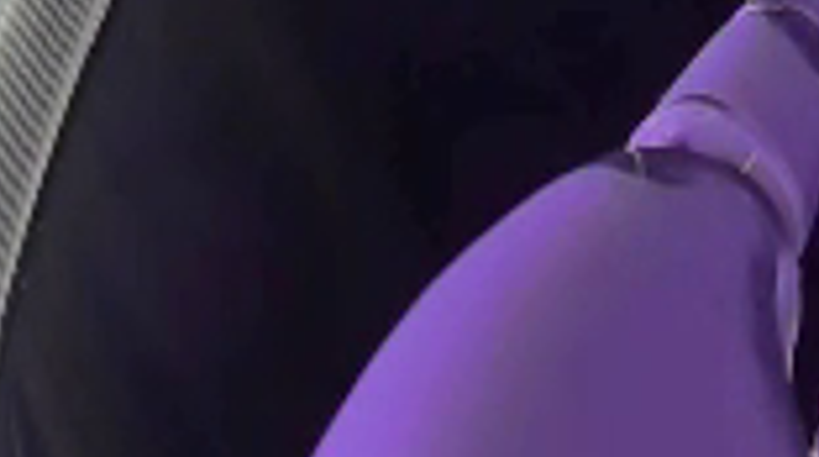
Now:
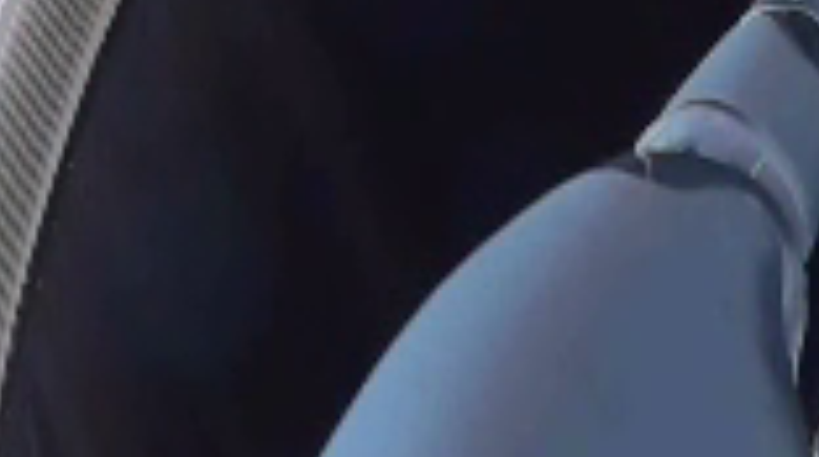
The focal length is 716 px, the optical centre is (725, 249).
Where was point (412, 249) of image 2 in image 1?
[399, 259]
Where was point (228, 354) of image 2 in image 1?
[215, 360]
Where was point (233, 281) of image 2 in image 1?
[221, 286]
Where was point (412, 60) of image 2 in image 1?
[401, 69]
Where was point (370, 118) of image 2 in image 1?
[358, 126]
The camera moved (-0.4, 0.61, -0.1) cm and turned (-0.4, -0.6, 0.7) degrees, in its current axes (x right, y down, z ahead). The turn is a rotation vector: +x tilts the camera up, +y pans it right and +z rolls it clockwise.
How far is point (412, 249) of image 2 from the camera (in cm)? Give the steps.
In image 1: (399, 259)
Lens distortion: too large to triangulate
Depth ≈ 58.9 cm
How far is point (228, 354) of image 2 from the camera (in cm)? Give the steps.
In image 1: (215, 360)
Lens distortion: too large to triangulate
Depth ≈ 62.9 cm
